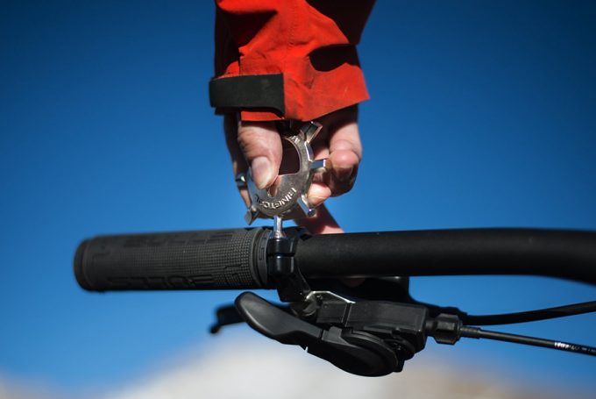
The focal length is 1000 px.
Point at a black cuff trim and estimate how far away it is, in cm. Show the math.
Position in the image: (248, 92)
Edges: (209, 92), (282, 91)
Apparent size = sqrt((282 - 209)**2 + (92 - 91)**2) = 73 px
Real size ~ 4.0 cm
Depth = focal length * real size / apparent size = 1000 * 4.0 / 73 = 54.8 cm
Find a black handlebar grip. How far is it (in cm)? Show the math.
Position in the image: (173, 261)
Edges: (74, 265), (264, 256)
Apparent size = sqrt((264 - 74)**2 + (265 - 256)**2) = 190 px
Real size ~ 10.5 cm
Depth = focal length * real size / apparent size = 1000 * 10.5 / 190 = 55.3 cm
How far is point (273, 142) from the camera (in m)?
0.542
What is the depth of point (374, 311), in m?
0.518
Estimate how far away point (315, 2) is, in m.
0.545
